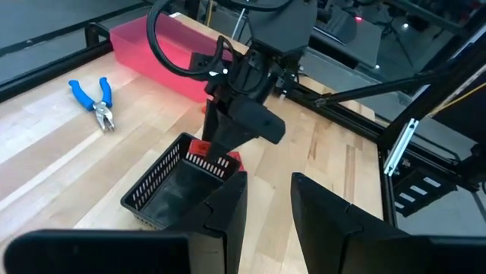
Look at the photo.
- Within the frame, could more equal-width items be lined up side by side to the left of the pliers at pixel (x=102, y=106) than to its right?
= no
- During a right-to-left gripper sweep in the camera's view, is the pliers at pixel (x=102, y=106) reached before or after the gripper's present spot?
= after
